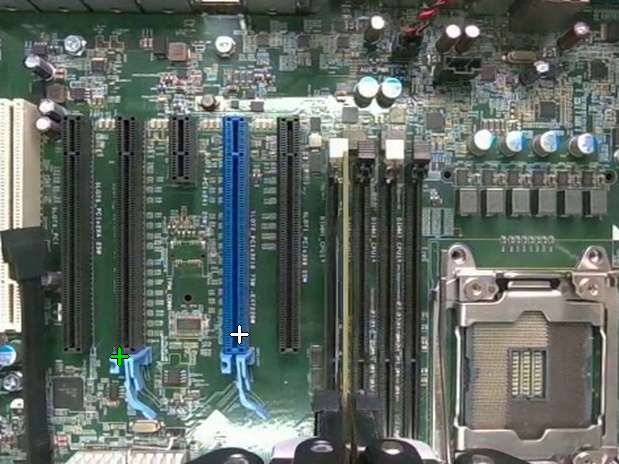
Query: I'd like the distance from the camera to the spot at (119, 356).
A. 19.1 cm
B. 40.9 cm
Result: A.
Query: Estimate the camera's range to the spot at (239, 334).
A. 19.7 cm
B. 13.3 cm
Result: A.
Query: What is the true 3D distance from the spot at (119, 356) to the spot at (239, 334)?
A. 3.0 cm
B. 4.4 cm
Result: B.
